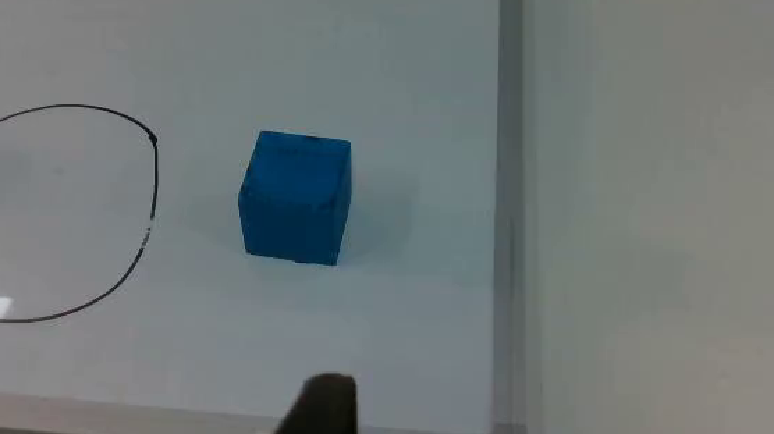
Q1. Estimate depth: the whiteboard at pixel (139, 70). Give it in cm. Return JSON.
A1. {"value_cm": 55.3}

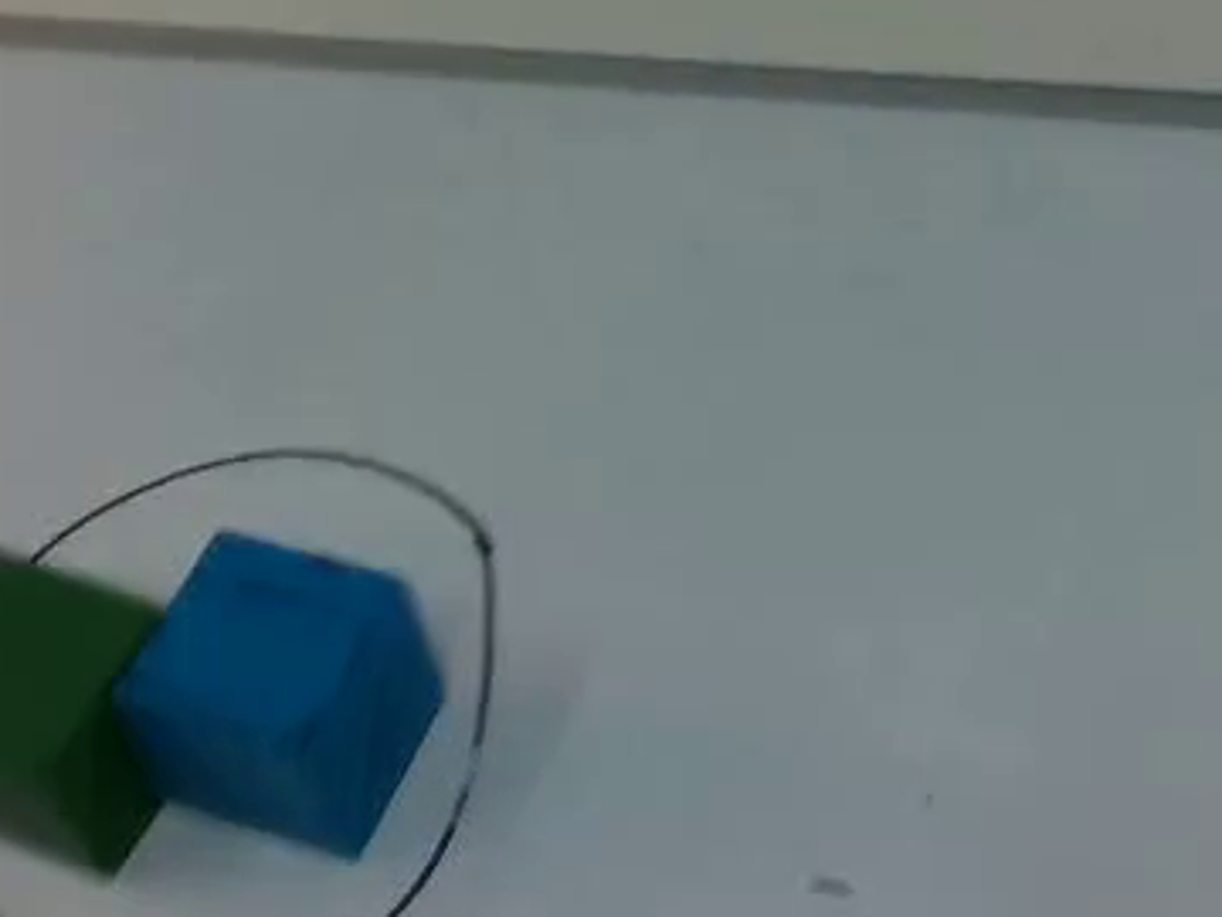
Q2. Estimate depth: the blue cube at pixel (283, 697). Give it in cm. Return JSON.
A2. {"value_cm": 43.7}

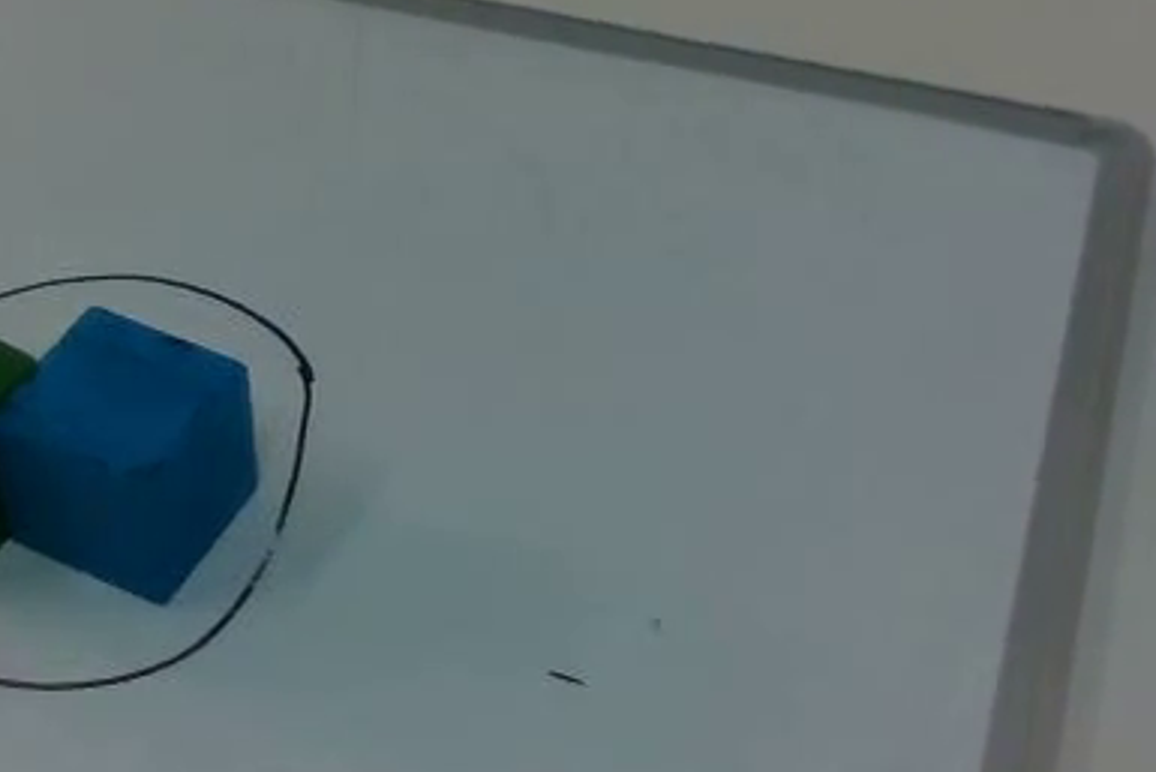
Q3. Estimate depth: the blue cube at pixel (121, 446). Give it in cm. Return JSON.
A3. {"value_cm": 45.1}

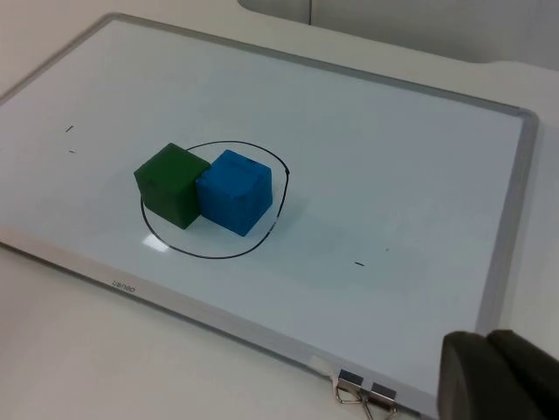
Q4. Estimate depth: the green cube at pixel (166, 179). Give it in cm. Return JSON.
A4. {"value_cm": 46.7}

